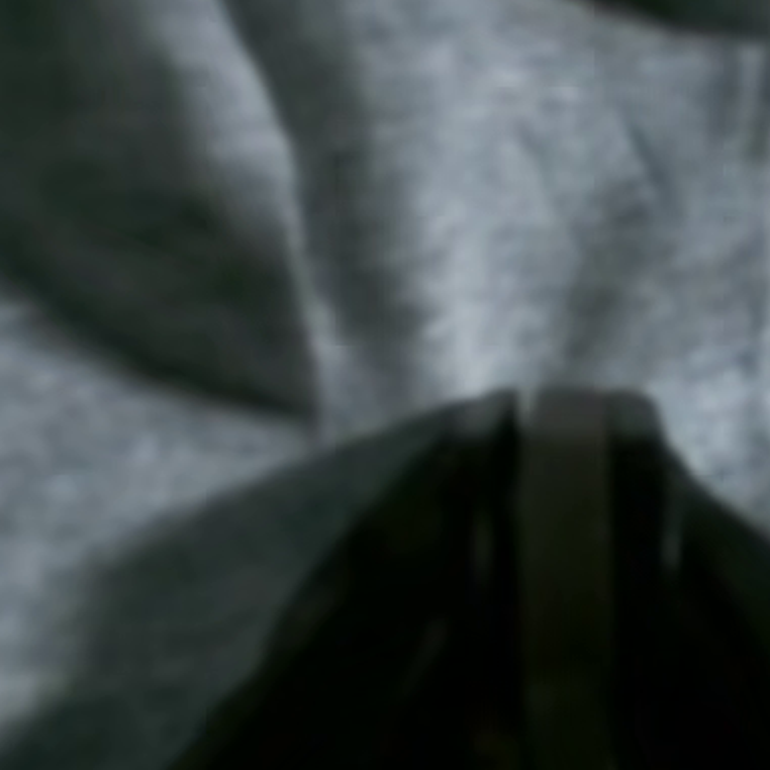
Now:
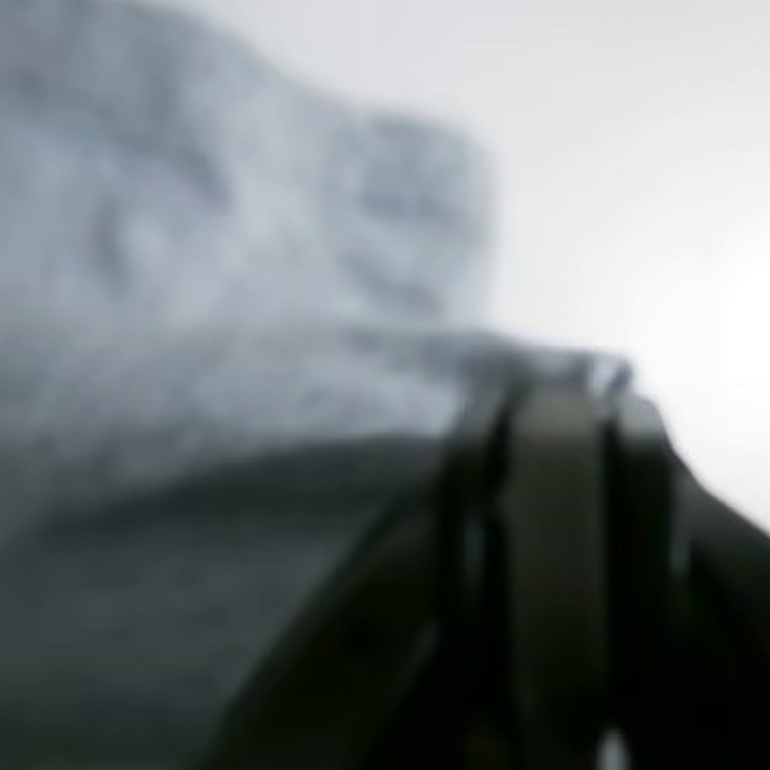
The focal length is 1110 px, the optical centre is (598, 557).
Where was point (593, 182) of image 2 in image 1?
out of view
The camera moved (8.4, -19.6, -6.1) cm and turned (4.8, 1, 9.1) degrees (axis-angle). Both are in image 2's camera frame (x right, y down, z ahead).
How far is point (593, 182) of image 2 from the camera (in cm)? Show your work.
Same point in image 1: out of view, so can't triangulate
Depth by eye: about 22.2 cm
